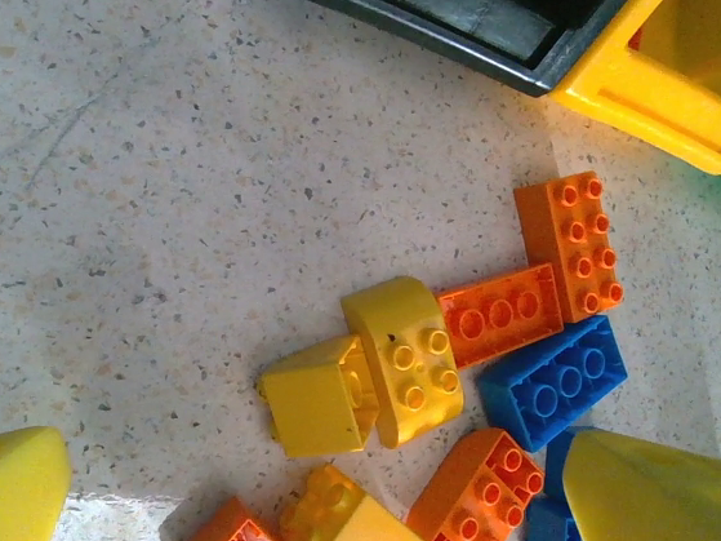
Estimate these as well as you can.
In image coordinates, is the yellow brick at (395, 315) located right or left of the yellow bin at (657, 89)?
left

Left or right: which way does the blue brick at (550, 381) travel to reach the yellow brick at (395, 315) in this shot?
left

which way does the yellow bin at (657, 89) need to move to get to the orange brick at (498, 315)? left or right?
left

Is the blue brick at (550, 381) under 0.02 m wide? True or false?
false

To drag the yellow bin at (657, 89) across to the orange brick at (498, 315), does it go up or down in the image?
down

